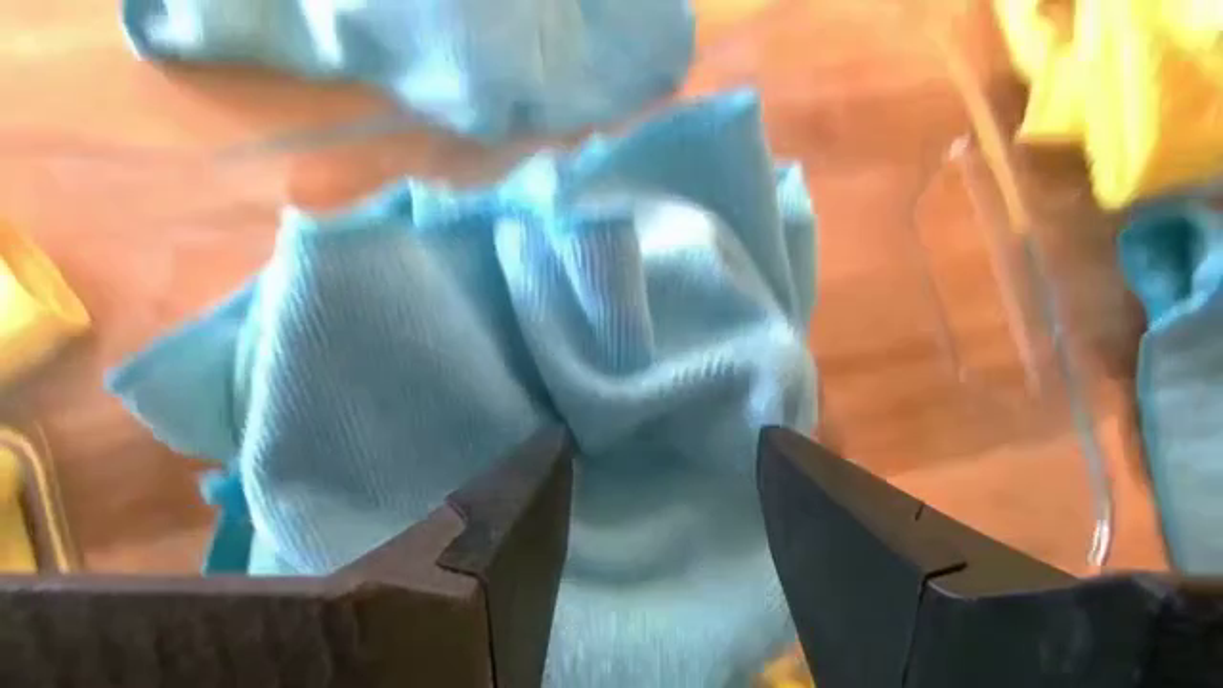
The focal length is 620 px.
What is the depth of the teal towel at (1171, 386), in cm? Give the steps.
Physical span ≈ 15.7 cm
Edge pixels: (1171, 203), (1171, 555)
Span in pixels = 555 - 203 = 352 px
Distance from the camera = focal length · physical span / span in pixels = 620 · 15.7 / 352 = 27.7 cm
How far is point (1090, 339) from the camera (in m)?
0.280
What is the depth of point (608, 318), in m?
0.138
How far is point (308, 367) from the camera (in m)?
0.120
